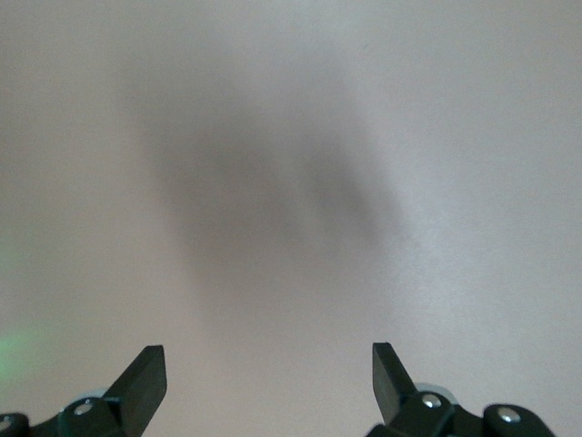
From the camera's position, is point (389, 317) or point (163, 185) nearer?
point (389, 317)

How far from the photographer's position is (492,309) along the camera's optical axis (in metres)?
0.351

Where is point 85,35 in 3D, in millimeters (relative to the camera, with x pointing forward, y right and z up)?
(453, -270, 240)

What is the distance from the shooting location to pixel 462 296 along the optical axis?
1.169ft

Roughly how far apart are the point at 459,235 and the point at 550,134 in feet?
0.399

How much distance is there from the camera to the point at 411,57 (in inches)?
13.49

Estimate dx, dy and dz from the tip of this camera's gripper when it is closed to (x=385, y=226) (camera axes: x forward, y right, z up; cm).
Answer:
(20.2, 10.6, 5.3)

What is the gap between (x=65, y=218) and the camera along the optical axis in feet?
1.560

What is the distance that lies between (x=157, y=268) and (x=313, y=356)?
0.220 meters

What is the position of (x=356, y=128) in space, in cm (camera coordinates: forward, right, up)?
(36.1, 6.4, 9.3)

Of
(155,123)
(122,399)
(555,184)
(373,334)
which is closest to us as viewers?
(122,399)

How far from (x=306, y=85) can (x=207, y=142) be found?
13.3 centimetres

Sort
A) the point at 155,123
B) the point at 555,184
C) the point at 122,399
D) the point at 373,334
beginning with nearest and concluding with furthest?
the point at 122,399, the point at 555,184, the point at 373,334, the point at 155,123

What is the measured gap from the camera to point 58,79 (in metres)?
0.468

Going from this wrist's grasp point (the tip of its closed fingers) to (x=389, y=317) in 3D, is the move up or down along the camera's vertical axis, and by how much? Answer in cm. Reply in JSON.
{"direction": "down", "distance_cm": 4.4}

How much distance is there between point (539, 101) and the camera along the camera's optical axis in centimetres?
32.1

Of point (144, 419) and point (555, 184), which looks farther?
point (555, 184)

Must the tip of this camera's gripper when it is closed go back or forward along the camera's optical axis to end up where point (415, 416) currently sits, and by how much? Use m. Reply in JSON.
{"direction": "back", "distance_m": 0.066}

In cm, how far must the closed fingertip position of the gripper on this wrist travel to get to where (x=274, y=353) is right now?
26.8

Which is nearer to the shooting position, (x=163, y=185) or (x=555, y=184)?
(x=555, y=184)

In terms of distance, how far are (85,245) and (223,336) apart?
0.735ft

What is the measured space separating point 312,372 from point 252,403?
3.48 inches

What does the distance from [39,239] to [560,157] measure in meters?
0.630

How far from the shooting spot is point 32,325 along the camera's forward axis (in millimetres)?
498

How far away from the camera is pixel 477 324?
355mm

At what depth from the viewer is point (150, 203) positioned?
0.442 metres

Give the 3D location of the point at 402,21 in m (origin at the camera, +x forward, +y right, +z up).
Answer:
(0.345, 0.108, 0.196)
